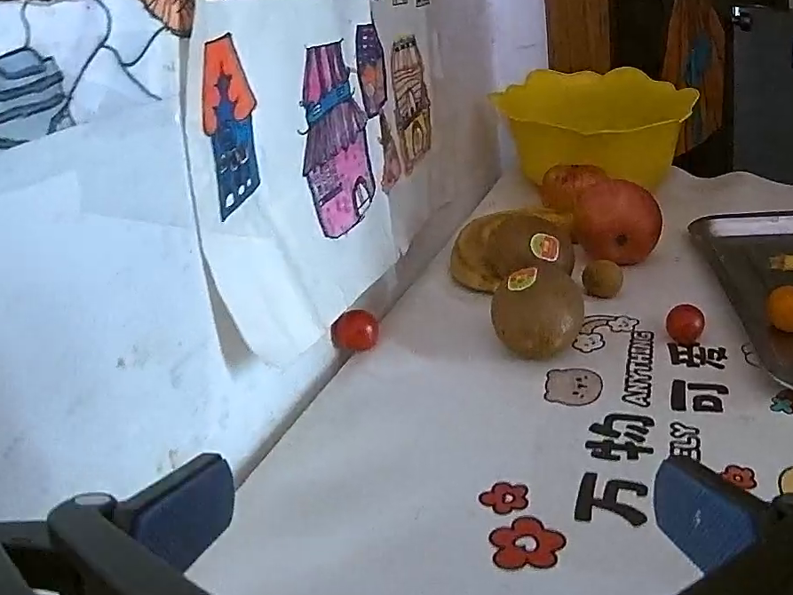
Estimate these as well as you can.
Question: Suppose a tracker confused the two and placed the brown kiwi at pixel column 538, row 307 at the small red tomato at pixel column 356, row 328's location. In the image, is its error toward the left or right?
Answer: Left.

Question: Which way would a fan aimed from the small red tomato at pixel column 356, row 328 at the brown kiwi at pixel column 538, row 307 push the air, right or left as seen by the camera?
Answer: Right.

